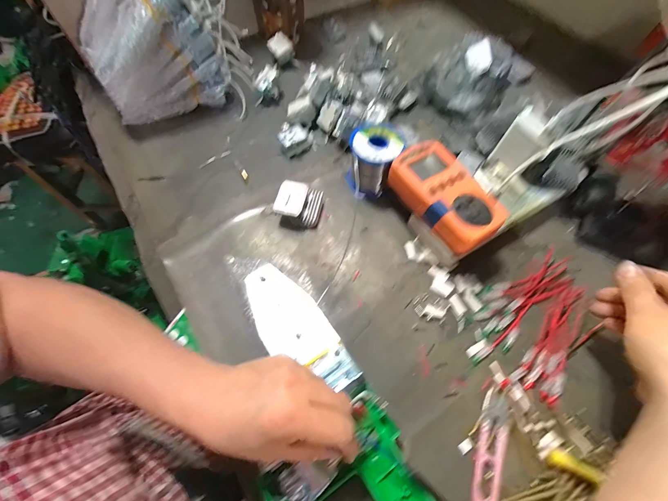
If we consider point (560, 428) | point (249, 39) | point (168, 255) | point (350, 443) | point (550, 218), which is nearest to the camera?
point (350, 443)

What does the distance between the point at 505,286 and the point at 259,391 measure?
282 millimetres

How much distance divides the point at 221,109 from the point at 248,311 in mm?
332

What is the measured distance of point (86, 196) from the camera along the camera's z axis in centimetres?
108.0

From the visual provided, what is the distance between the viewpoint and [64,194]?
3.453ft

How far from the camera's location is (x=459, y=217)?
0.311 m

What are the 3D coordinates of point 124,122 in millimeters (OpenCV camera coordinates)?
(-298, -182, 434)

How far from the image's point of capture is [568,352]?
0.314 metres

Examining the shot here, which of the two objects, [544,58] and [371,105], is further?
[544,58]

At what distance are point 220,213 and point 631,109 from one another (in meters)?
0.422

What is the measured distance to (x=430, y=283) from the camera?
34.9 centimetres

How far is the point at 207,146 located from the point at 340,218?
0.707 ft

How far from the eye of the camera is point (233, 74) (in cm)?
47.0

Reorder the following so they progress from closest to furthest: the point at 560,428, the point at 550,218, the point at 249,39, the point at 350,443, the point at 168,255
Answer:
the point at 350,443
the point at 560,428
the point at 168,255
the point at 550,218
the point at 249,39

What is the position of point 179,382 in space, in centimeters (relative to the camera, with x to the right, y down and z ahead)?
(-11.7, 10.0, 23.1)

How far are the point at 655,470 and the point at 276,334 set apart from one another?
272 millimetres

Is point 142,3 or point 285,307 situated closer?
point 285,307

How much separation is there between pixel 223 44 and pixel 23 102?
0.743m

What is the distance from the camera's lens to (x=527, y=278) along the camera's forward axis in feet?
1.143

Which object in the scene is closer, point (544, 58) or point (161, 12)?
point (161, 12)

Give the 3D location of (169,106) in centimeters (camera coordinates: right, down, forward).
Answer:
(-23.9, -20.9, 44.2)

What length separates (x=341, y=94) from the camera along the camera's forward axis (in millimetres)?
438

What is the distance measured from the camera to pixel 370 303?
1.112 feet
